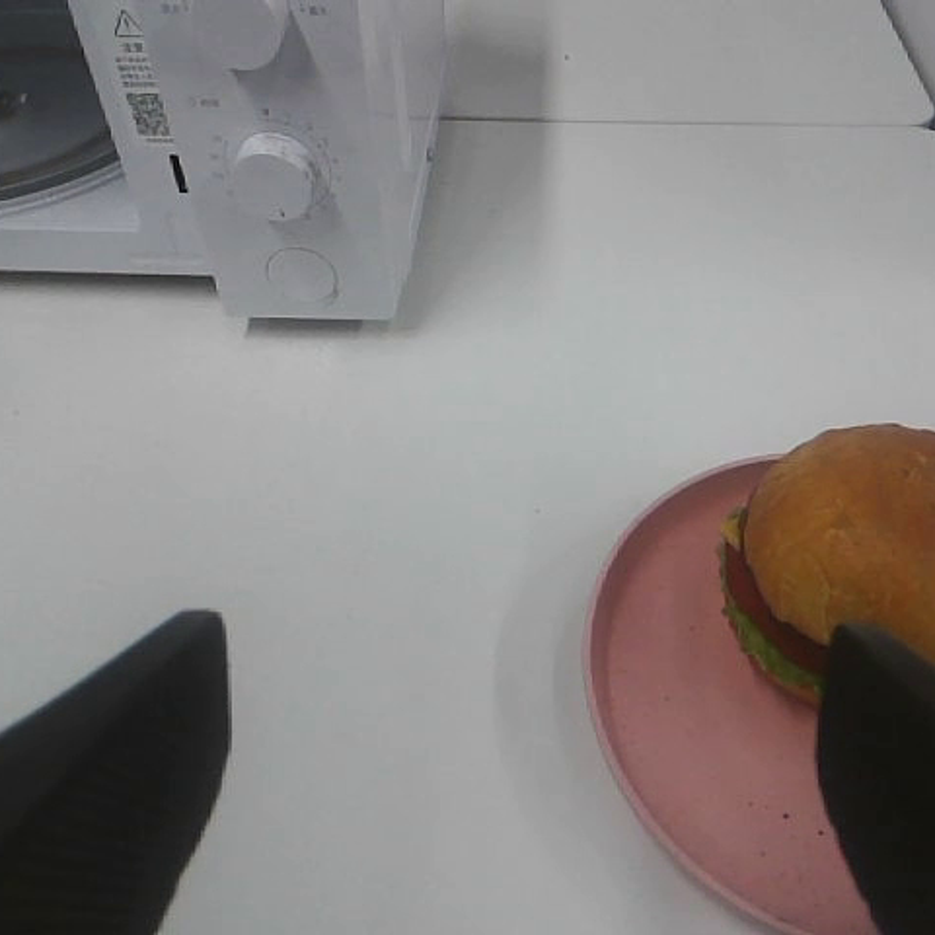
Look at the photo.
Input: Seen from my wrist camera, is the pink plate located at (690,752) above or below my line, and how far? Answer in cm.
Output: 16.3cm down
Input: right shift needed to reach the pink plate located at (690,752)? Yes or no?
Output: yes
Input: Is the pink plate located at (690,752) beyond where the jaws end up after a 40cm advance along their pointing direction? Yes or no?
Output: no
